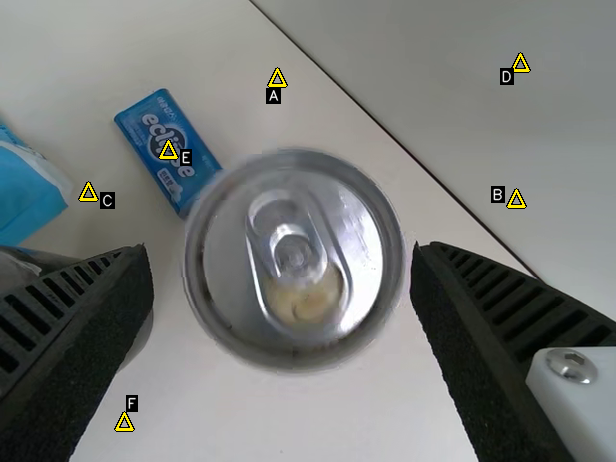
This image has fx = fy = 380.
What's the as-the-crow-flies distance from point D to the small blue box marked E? 0.229 m
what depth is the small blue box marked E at 0.234 m
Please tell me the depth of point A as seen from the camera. 0.268 m
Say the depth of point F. 0.225 m
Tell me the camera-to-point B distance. 0.248 m
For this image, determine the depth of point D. 0.238 m
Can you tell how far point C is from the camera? 0.246 m
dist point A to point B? 0.184 m
